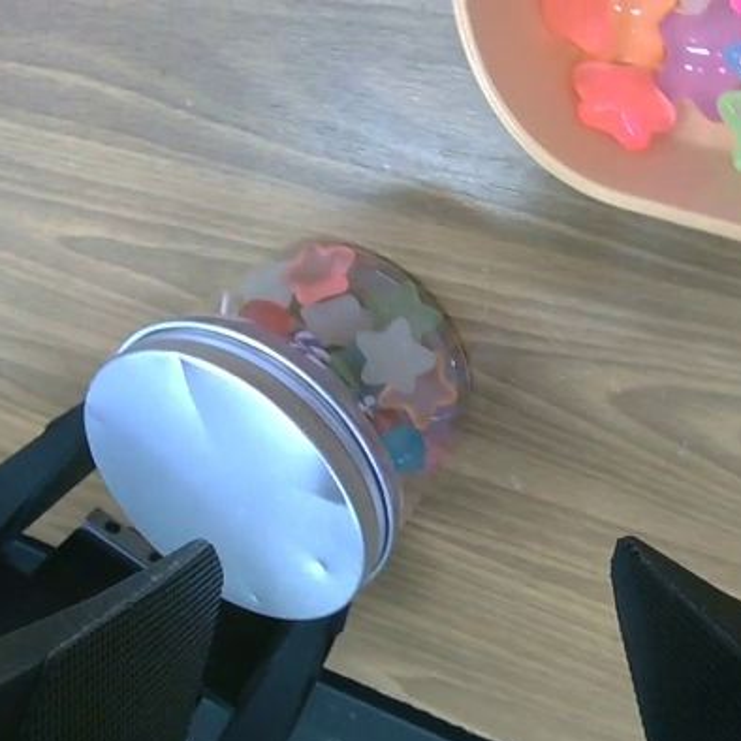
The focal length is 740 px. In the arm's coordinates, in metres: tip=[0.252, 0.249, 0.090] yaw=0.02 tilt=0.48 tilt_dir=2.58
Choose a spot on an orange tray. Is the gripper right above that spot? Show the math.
Orange tray: pixel (623, 173)
Where the gripper would land: (528, 377)
Gap right in the picture ≈ 0.025 m
Gap up in the picture ≈ 0.067 m
Picture right, in the arm's axes = (cos(yaw), sin(yaw)) = (cos(0.02), sin(0.02)) = (1.000, 0.020)
Picture up, in the arm's axes = (-sin(yaw), cos(yaw)) = (-0.020, 1.000)
Move = gap right × picture right + gap up × picture up = 0.025 × (1.000, 0.020) + 0.067 × (-0.020, 1.000) = (0.024, 0.068) m
Goal = tip + move = (0.252, 0.249) + (0.024, 0.068) = (0.276, 0.317) m
Length of the move = √(0.024² + 0.068²) = 0.072 m
Lined up (within 0.02 m)? 0.072 ≥ 0.02, so no
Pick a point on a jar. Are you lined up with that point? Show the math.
Jar: pixel (326, 405)
Where the gripper would land: (528, 377)
Gap right in the picture ≈ -0.029 m
Gap up in the picture ≈ 0.018 m, after correcting for the viewing angle (in raw pixels, the point is below the landing spot)
Picture right, in the arm's axes = (cos(yaw), sin(yaw)) = (cos(0.02), sin(0.02)) = (1.000, 0.020)
Picture up, in the arm's axes = (-sin(yaw), cos(yaw)) = (-0.020, 1.000)
Move = gap right × picture right + gap up × picture up = -0.029 × (1.000, 0.020) + 0.018 × (-0.020, 1.000) = (-0.029, 0.017) m
Goal = tip + move = (0.252, 0.249) + (-0.029, 0.017) = (0.223, 0.266) m
Length of the move = √((-0.029)² + 0.017²) = 0.034 m
Lined up (within 0.02 m)? 0.034 ≥ 0.02, so no
